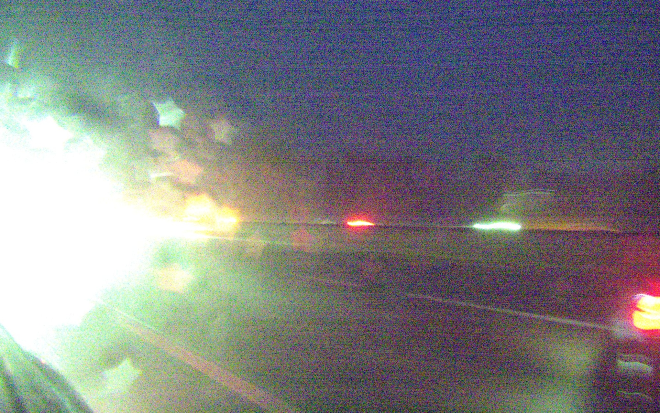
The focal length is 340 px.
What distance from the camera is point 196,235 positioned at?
1998cm

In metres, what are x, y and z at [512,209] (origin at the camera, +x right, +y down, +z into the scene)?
(1.72, 0.03, 3.15)

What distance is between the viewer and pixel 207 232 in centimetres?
1951

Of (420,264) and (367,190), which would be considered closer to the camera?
(420,264)

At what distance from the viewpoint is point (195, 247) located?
14405 mm

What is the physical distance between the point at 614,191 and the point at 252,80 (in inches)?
885

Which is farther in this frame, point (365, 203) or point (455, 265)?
point (365, 203)

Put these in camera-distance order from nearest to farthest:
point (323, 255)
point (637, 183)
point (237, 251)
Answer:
point (323, 255), point (237, 251), point (637, 183)

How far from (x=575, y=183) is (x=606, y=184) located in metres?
1.31

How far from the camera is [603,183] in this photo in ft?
59.2

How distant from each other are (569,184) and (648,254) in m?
13.6

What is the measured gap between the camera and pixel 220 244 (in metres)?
15.8

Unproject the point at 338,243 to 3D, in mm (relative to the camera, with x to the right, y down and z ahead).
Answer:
(518, 1405, 12949)

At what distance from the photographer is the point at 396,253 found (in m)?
11.2

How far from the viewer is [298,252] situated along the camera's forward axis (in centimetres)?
1207

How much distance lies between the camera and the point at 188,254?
12.3 m

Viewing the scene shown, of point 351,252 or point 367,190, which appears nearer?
point 351,252

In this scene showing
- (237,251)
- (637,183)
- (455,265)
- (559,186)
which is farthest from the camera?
(559,186)

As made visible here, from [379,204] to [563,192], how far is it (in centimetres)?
5592

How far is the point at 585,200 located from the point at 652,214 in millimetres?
19997

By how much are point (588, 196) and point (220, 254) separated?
19.0 m

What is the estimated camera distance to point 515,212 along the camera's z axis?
3.05m

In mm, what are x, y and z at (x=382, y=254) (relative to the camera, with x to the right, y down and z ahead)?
(1904, 1571, 11369)
